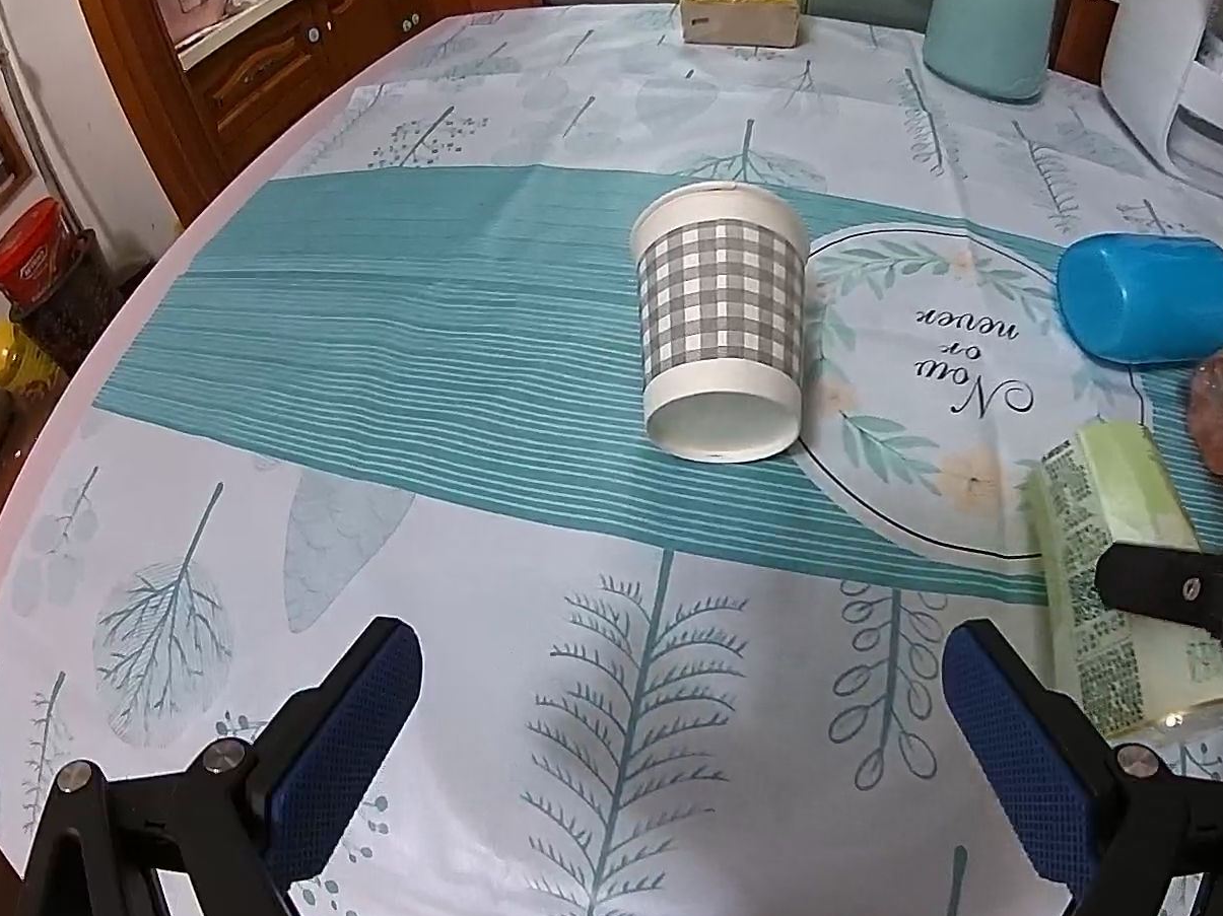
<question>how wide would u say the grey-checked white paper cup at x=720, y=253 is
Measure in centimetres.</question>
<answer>5.5 centimetres</answer>
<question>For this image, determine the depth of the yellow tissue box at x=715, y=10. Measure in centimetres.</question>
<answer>43.9 centimetres</answer>
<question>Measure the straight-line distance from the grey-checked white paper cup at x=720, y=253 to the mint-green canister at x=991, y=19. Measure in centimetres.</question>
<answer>40.1 centimetres</answer>
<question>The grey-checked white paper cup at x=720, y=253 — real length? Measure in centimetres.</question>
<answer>10.2 centimetres</answer>
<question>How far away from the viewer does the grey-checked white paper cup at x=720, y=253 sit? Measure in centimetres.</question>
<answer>20.4 centimetres</answer>
